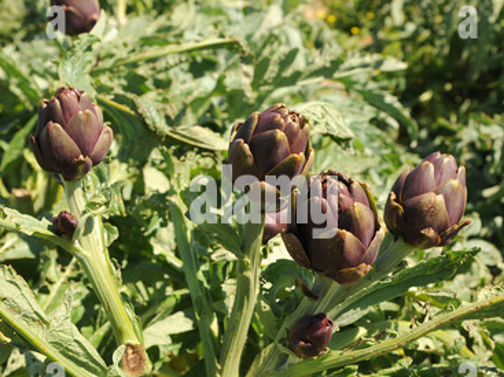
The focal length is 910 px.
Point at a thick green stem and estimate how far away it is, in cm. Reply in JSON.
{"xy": [107, 281], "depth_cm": 86.1}
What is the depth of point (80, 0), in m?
1.084
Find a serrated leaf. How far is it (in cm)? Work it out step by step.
Position in the image: (400, 285)
Opposite edges: (331, 317), (478, 250)
Apparent span = sqrt((478 - 331)**2 + (317 - 250)**2) = 162 px
Real span ~ 14.8 cm
Distance from the camera = focal length * real span / apparent span = 910 * 14.8 / 162 = 83.1 cm
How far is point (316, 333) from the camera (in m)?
0.781
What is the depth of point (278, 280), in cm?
90.2
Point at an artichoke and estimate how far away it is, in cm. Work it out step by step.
Position in the image: (341, 237)
Opposite edges: (323, 173), (346, 283)
Apparent span = sqrt((346 - 323)**2 + (283 - 173)**2) = 112 px
Real span ~ 9.1 cm
Distance from the camera = focal length * real span / apparent span = 910 * 9.1 / 112 = 73.9 cm
